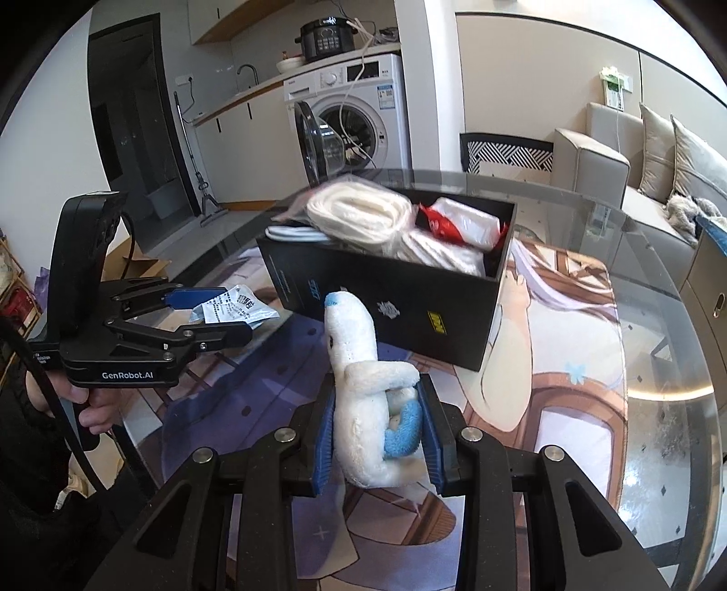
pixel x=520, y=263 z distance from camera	25.5 centimetres
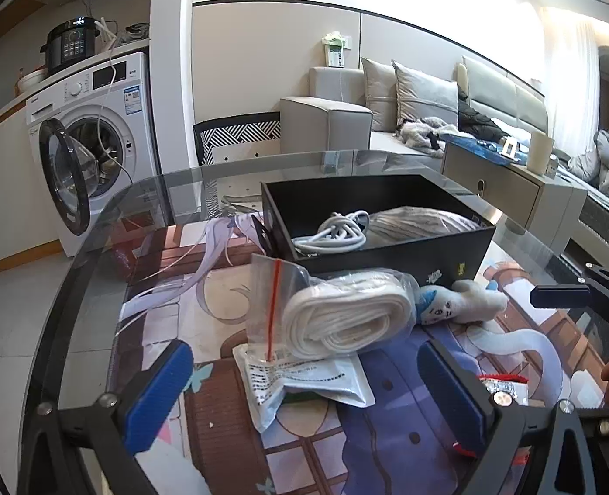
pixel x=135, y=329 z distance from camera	18.6 centimetres
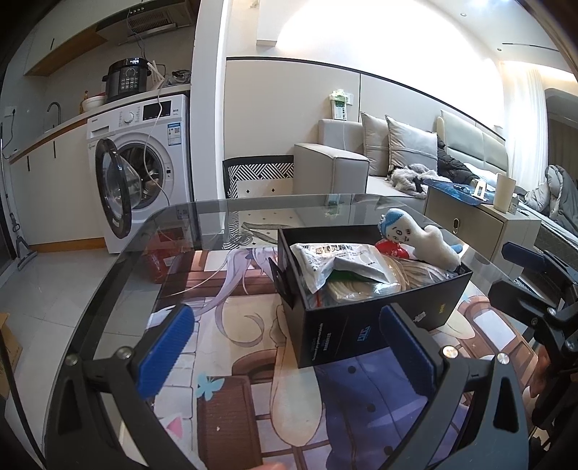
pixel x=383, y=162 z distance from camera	138.7 centimetres
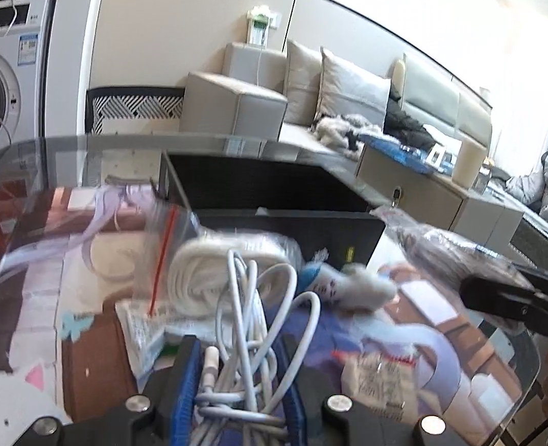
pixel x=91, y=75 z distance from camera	128.7 centimetres
